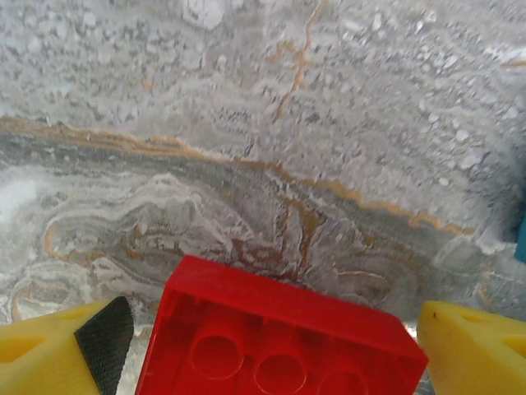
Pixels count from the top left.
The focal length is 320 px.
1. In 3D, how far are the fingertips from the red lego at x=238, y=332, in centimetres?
The distance from the fingertips to the red lego at x=238, y=332 is 2.4 cm.
